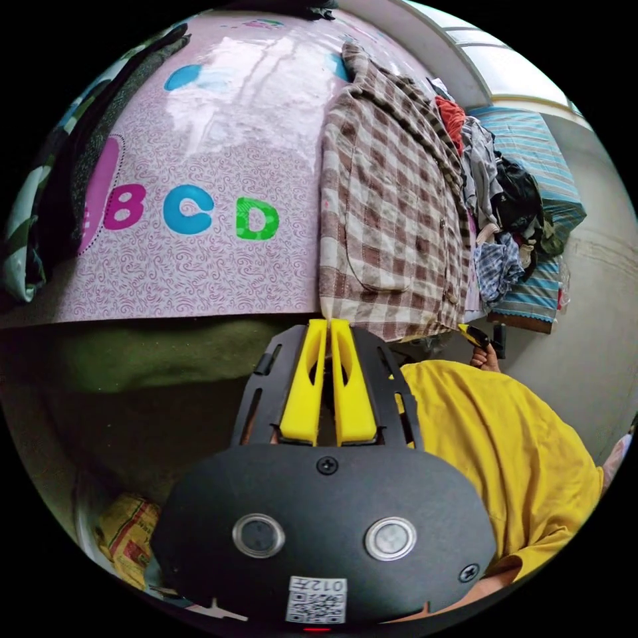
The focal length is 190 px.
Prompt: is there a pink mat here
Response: Yes

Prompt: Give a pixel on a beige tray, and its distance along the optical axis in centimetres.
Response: Not visible

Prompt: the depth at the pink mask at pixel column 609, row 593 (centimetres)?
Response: Not in the image

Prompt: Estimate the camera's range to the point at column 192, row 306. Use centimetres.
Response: 13.9

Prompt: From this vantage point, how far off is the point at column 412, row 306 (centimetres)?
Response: 35.6

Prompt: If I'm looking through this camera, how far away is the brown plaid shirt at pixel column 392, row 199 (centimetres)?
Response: 27.4

